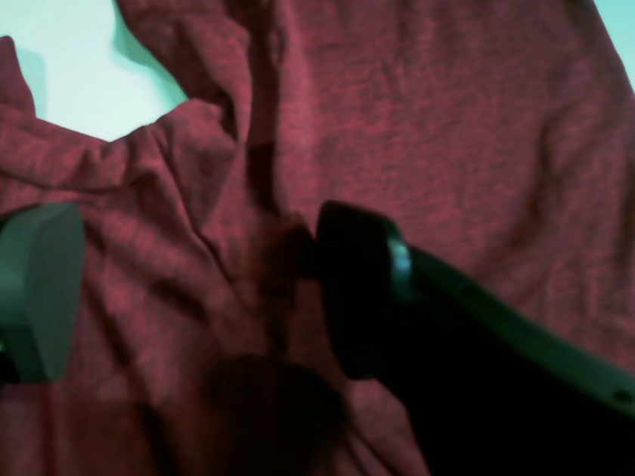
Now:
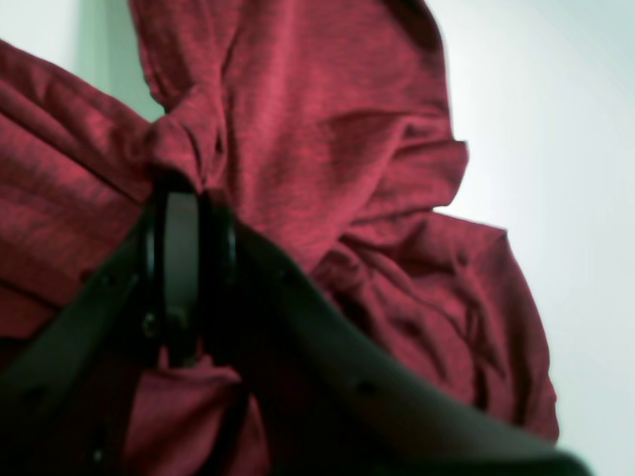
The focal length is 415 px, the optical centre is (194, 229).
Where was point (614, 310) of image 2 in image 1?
out of view
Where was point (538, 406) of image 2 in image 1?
out of view
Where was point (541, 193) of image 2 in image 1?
out of view
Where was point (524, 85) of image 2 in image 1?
out of view
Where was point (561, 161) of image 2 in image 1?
out of view
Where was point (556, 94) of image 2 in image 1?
out of view
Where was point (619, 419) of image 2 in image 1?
out of view
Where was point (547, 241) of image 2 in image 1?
out of view
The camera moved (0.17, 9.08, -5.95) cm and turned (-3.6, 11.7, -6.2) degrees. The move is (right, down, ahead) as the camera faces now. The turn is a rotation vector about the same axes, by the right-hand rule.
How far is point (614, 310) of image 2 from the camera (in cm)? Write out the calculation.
In image 1: out of view, so can't triangulate
Depth: about 21.4 cm
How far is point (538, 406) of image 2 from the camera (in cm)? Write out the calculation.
In image 1: out of view, so can't triangulate
Depth: about 17.2 cm
